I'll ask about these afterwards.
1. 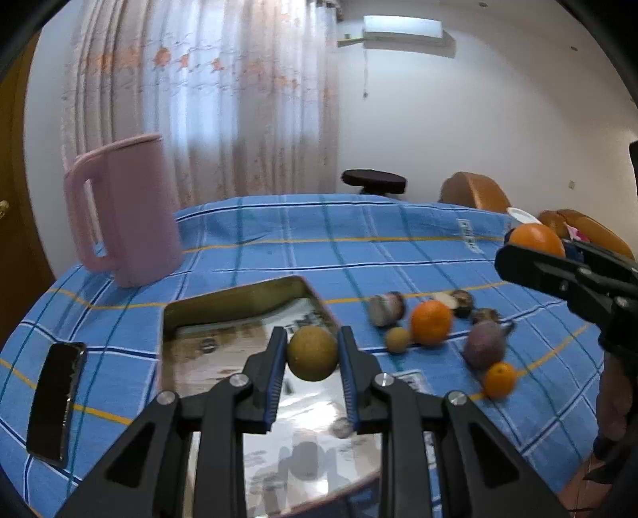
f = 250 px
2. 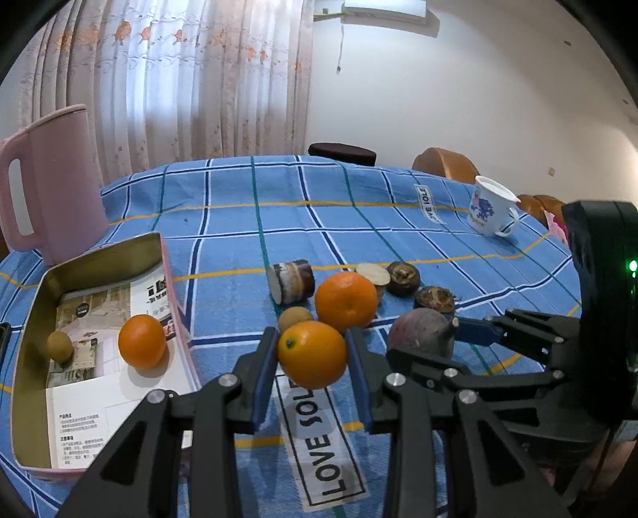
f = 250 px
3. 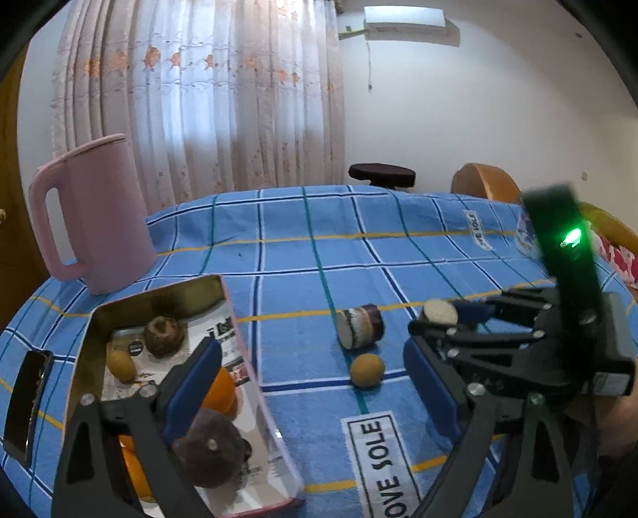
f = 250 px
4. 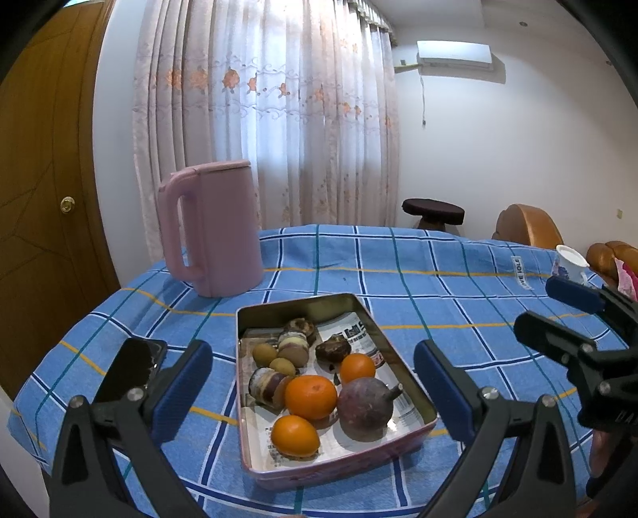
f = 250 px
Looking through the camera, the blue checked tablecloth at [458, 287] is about 39.0 cm away.
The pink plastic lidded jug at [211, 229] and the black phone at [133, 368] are 22.7 cm apart.
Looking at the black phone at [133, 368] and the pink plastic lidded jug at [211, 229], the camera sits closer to the black phone.
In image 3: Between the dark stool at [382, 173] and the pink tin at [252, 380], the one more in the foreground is the pink tin.
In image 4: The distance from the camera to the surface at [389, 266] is 45.0 cm.
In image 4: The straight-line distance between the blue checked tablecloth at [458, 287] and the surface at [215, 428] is 43.1 cm.
